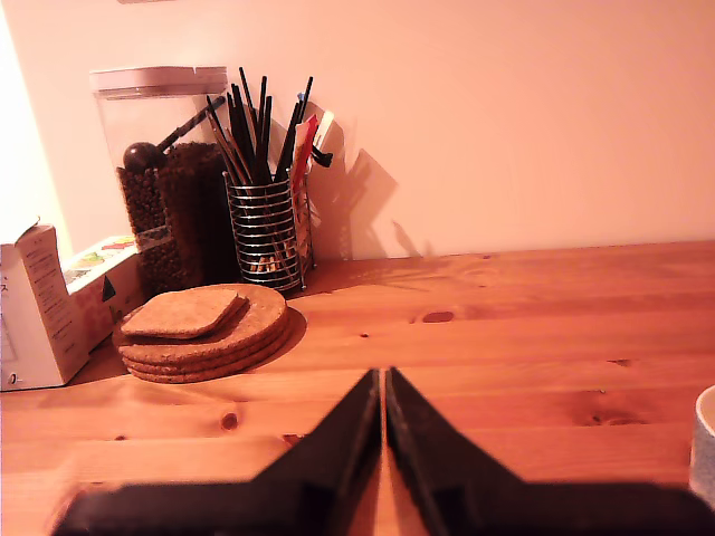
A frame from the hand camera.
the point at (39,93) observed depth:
24 in.
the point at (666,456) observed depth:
12 in.
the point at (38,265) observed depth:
16 in.
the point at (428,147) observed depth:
25 in.
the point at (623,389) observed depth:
15 in.
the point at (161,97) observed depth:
20 in.
